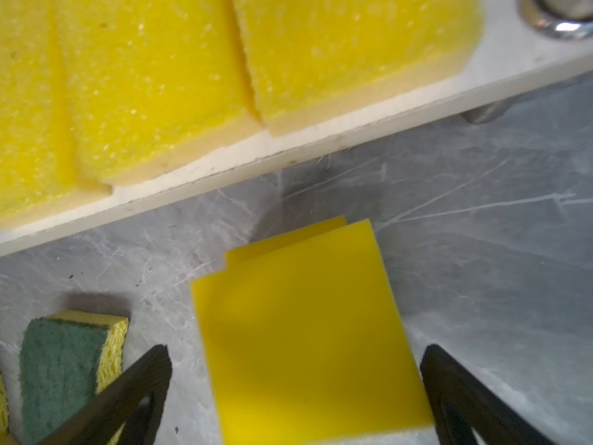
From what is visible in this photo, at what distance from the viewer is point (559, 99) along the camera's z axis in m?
0.129

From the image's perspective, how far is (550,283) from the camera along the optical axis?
127mm

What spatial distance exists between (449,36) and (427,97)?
2.0cm

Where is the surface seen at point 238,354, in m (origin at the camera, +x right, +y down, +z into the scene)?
(-0.023, 0.050, 0.103)

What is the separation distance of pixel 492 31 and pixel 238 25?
85 mm

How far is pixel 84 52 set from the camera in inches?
3.83

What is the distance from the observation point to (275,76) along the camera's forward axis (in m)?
0.077

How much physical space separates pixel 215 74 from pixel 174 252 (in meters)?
0.136

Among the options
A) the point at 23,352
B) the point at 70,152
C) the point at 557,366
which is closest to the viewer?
the point at 70,152

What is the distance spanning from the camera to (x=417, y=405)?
8.5 cm

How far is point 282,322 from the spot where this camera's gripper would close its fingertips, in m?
0.013

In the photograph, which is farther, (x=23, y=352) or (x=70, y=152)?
(x=23, y=352)

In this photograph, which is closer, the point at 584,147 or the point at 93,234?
the point at 584,147

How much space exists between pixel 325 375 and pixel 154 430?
0.197ft

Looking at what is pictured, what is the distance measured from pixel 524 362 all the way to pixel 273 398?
12.9cm

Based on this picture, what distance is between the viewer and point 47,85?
102 millimetres

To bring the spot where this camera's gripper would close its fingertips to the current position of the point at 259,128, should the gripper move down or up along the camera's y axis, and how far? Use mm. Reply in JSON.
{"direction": "up", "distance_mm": 82}

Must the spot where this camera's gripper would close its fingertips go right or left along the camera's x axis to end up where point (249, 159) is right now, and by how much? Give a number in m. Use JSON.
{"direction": "left", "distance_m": 0.019}

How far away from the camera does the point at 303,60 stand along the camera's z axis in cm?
7.5

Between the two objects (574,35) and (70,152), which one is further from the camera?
(70,152)

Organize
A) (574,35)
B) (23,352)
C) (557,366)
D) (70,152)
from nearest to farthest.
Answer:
(574,35)
(70,152)
(557,366)
(23,352)

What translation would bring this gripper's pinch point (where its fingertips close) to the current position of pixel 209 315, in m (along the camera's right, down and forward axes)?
(-0.037, -0.011, 0.012)

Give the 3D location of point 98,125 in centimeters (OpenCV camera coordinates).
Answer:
(-7.5, -3.4, 9.4)

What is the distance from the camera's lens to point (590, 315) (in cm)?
12.2

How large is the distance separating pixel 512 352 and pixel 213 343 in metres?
0.149

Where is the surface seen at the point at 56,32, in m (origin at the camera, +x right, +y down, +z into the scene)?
(-0.100, -0.074, 0.102)

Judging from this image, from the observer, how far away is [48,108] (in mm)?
102
